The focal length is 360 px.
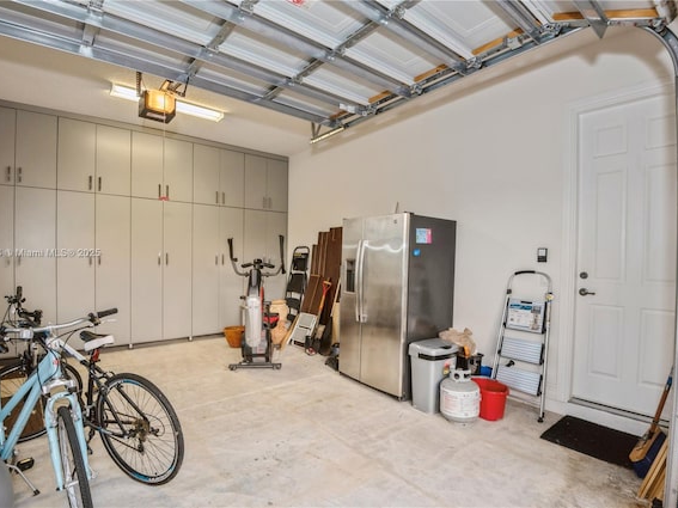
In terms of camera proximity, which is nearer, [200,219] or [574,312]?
[574,312]

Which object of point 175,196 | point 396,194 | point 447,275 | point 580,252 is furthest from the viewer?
point 175,196

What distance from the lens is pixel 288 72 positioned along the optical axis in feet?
9.63

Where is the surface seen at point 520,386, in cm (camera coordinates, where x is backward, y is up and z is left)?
(-311, -115, -157)

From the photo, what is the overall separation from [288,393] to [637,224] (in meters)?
3.22

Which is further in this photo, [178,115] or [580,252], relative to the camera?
[178,115]

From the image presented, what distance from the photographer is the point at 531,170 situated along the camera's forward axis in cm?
320

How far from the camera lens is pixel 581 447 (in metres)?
2.51

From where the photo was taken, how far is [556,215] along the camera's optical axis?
120 inches

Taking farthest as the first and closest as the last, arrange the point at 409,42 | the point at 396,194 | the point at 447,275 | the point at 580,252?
the point at 396,194, the point at 447,275, the point at 580,252, the point at 409,42

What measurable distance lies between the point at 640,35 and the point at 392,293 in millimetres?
2683

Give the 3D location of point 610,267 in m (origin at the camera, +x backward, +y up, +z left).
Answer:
(-2.86, -0.10, -2.14)

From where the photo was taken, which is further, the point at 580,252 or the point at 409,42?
the point at 580,252

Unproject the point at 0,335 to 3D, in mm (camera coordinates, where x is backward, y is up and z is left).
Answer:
(-1844, -433, 1805)

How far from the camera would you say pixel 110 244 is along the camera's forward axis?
4.65 meters

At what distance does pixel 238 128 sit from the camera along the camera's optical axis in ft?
16.0

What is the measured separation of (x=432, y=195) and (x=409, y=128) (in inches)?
34.6

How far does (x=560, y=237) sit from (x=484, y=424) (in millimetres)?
1663

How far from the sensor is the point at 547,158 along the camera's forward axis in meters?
3.11

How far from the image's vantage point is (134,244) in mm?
4824

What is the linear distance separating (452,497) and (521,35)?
296 centimetres

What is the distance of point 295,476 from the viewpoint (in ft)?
7.03

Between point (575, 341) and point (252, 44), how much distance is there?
347cm
